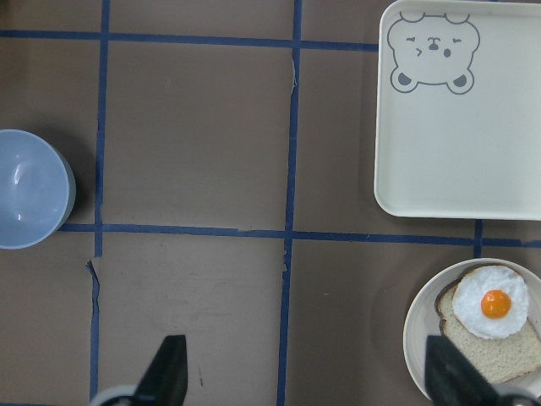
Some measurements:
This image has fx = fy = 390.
the surface at column 81, row 143 observed depth	492 millimetres.
the surface at column 441, row 173 / the surface at column 41, row 17 distance	540 millimetres.
dist the surface at column 504, row 381 to the surface at column 252, row 103	469 millimetres.
camera depth of the surface at column 252, row 103	492 millimetres.
